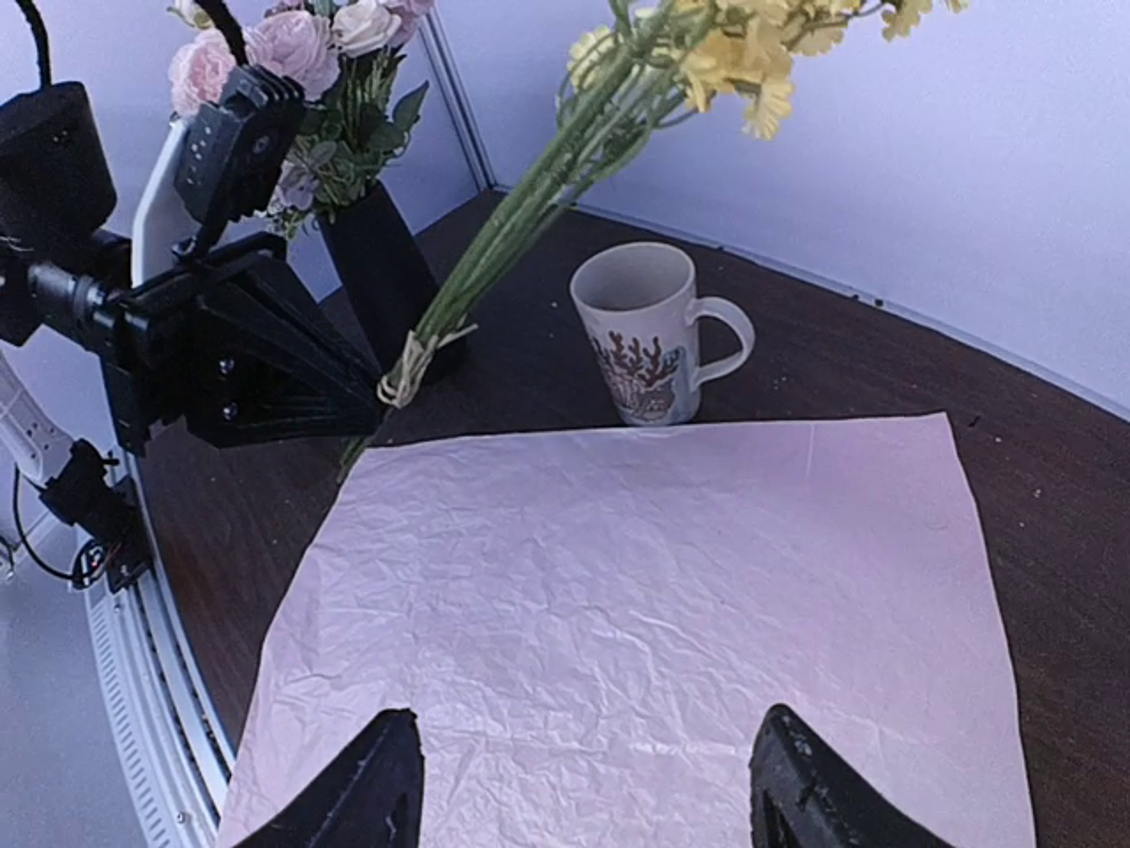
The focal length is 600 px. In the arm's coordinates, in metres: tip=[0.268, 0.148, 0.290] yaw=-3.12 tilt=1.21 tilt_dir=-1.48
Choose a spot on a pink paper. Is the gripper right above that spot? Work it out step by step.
Pink paper: pixel (590, 608)
Going straight down, the gripper lands at: (683, 846)
Offset right in the image: about -0.050 m
Offset up in the image: about 0.170 m
Image right, in the arm's axes = (cos(yaw), sin(yaw)) = (cos(-3.12), sin(-3.12)) = (-1.000, -0.022)
Image up, in the arm's axes = (-sin(yaw), cos(yaw)) = (0.022, -1.000)
Move = offset right * image right + offset up * image up = -0.050 * (-1.000, -0.022) + 0.170 * (0.022, -1.000) = (0.054, -0.169) m
New position = tip + move = (0.268, 0.148) + (0.054, -0.169) = (0.322, -0.021) m
Length of the move = sqrt(0.054^2 + (-0.169)^2) = 0.177 m
Lined up (within 0.02 m)? 0.177 >= 0.02, so no
